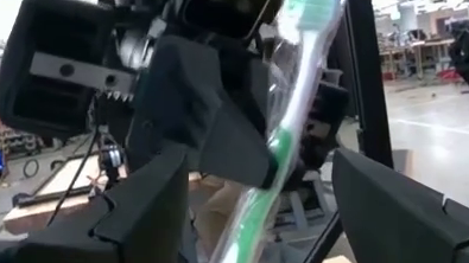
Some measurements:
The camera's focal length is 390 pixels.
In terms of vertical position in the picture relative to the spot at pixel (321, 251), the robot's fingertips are further up.
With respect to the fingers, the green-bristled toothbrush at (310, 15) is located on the right.
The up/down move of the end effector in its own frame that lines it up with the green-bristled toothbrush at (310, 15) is 4.1 centimeters up.
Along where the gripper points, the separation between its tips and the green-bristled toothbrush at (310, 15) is 2.3 centimeters.
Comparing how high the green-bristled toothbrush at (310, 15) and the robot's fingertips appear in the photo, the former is higher.
